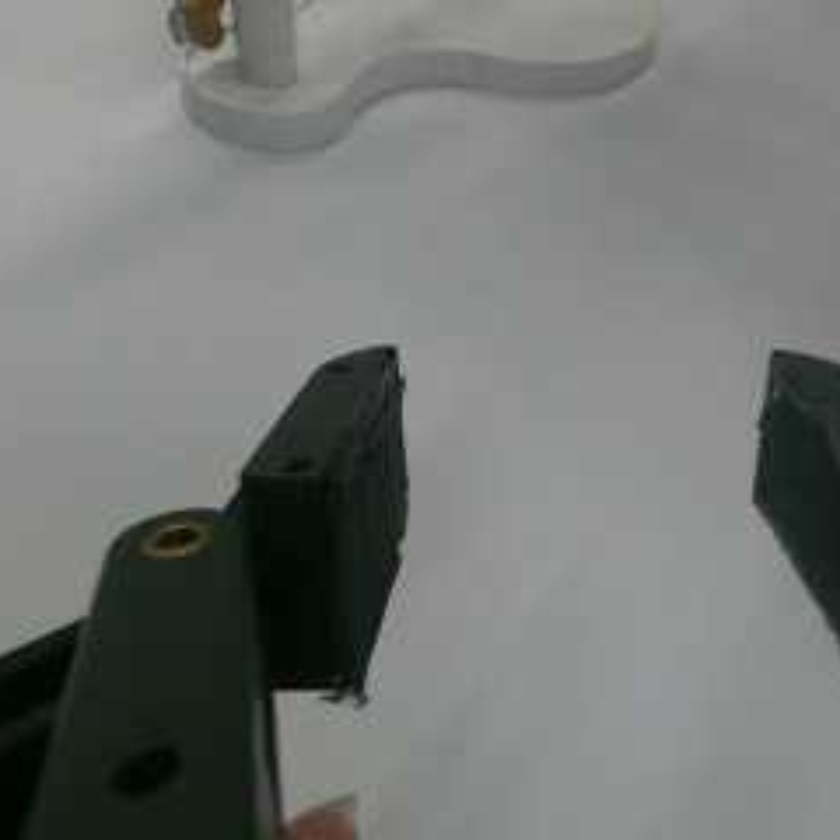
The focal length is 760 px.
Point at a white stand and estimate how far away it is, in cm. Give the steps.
Location: (533, 47)
Opposite edges: (183, 77), (628, 77)
Size in pixels = 628 - 183 = 445 px
True size: about 18.5 cm
Depth = focal length * true size / size in pixels = 760 * 18.5 / 445 = 31.6 cm
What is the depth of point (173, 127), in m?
0.262
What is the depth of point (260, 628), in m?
0.070
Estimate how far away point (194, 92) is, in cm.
26.0
